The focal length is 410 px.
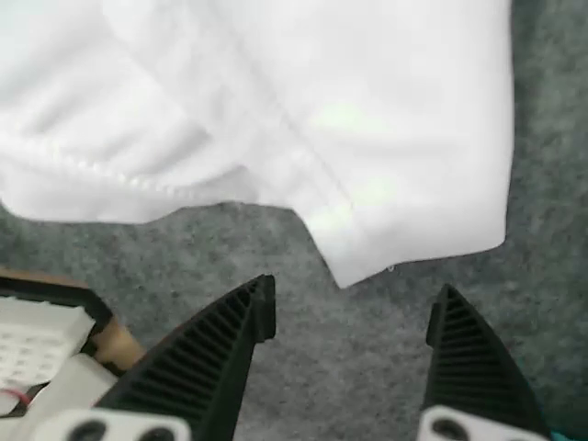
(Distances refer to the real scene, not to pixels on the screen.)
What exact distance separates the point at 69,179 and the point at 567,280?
0.570 ft

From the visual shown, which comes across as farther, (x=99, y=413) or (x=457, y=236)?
(x=457, y=236)

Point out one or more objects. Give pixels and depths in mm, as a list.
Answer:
- white shirt (277, 110): 123 mm

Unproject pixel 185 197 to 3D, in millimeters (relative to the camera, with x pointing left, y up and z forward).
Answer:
(41, 8, 143)

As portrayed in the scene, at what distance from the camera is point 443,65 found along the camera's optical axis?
11.0cm

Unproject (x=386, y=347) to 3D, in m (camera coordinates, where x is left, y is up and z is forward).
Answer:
(-0.033, -0.051, 0.166)

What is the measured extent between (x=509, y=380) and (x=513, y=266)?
0.213ft

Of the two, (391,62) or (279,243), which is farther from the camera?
(279,243)

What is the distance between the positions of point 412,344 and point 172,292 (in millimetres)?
97

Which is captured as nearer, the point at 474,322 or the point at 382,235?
the point at 474,322

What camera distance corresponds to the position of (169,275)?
162 millimetres

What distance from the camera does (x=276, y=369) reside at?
0.182 metres

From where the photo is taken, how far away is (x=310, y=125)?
4.86 inches

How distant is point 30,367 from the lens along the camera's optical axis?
0.575ft

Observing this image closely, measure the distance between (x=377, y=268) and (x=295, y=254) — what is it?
3.0cm

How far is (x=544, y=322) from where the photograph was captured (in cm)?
14.9

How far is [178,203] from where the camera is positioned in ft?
0.474

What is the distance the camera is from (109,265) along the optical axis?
164 mm
